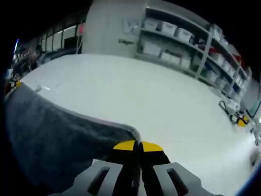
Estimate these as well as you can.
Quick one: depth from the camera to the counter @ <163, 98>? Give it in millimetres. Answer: roughly 242 mm
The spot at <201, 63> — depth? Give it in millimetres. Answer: roughly 1356 mm
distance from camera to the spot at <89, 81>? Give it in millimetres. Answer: roughly 242 mm
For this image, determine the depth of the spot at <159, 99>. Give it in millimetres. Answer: roughly 231 mm
